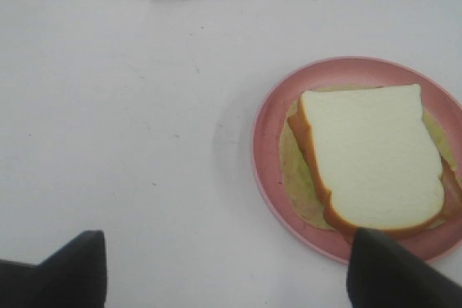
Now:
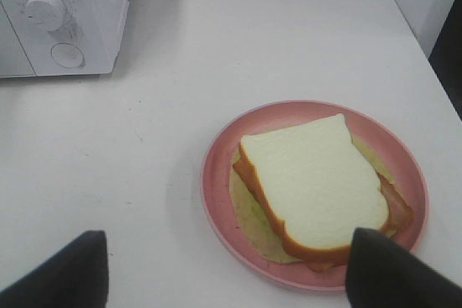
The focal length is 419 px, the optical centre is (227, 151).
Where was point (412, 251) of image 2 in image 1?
[456, 245]
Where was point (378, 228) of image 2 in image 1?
[428, 219]
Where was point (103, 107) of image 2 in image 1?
[164, 28]
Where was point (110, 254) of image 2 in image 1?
[153, 184]
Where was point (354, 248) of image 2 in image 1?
on the gripper
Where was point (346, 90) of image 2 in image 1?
[428, 52]
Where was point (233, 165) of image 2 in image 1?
[288, 119]
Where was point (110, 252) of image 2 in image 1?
[153, 181]
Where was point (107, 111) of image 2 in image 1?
[168, 33]
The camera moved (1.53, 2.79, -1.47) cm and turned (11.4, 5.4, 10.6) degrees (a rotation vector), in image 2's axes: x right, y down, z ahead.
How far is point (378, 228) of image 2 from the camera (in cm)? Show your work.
Match in image 1: (428, 219)
Lens distortion: small
Without the rotation = (428, 219) rotated by (-11.4, -5.4, -10.6) degrees = (406, 268)
Parallax in y = 268 - 228 = 40 px
Pixels from centre = 268 - 151 = 117 px
Depth = (focal length · move down - pixels from centre · move ahead) / parallax = (419 · 2.79 - 117 · (-1.47)) / 40 = (1169.01 - (-171.99)) / 40 = 1341 / 40 = 33.5 cm
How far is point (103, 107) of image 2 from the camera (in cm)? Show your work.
Match in image 1: (164, 28)
Lens distortion: small
Without the rotation = (164, 28) rotated by (-11.4, -5.4, -10.6) degrees = (112, 130)
Parallax in y = 130 - 107 = 23 px
Pixels from centre = 130 - 151 = -21 px
Depth = (focal length · move down - pixels from centre · move ahead) / parallax = (419 · 2.79 - (-21) · (-1.47)) / 23 = (1169.01 - 30.87) / 23 = 1138.14 / 23 = 49.5 cm
